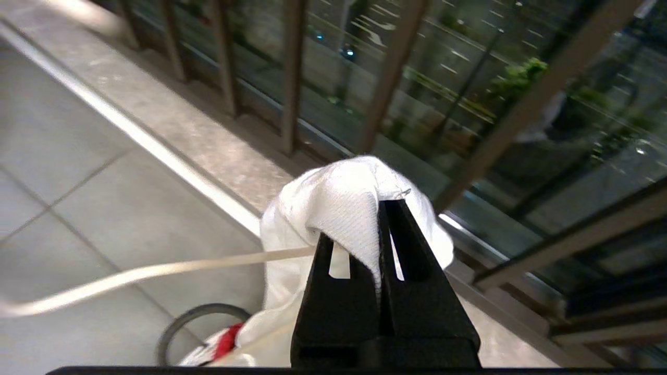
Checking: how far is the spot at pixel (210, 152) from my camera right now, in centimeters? 66.0
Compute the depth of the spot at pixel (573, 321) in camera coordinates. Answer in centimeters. 50.2
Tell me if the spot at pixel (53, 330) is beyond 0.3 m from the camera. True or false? true
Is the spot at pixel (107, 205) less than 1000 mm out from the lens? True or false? true
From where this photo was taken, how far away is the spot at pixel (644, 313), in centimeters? 38.5
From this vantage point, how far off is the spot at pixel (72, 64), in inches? 29.2
